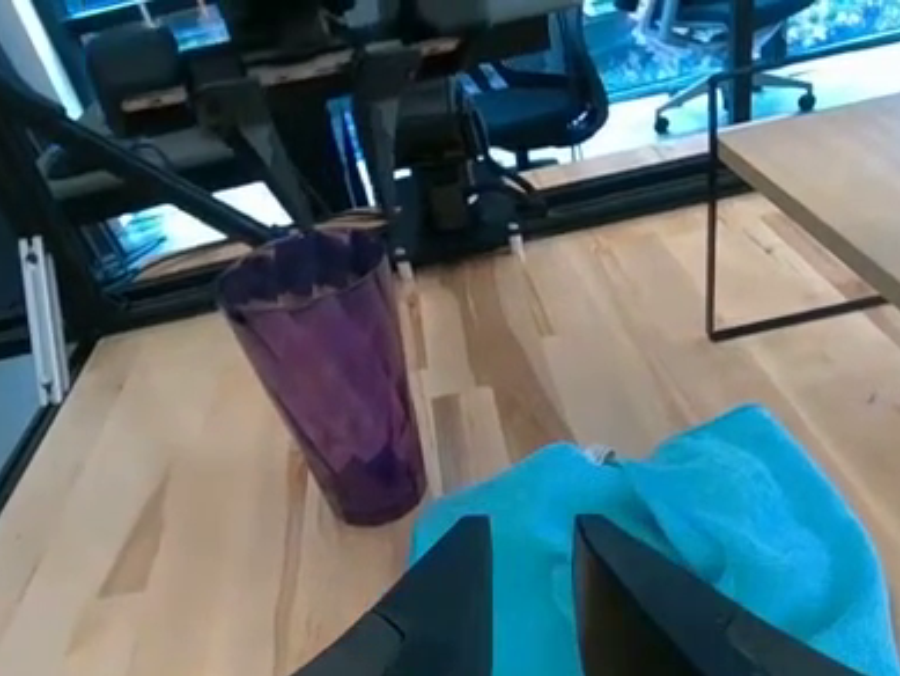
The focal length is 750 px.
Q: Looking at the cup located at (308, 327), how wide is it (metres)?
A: 0.070 metres
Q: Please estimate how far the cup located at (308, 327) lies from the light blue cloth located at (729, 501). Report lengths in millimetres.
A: 217 millimetres
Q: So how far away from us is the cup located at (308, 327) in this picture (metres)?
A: 0.355 metres
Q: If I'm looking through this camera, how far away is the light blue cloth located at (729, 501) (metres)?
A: 0.358 metres
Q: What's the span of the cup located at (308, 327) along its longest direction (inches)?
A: 6.6 inches
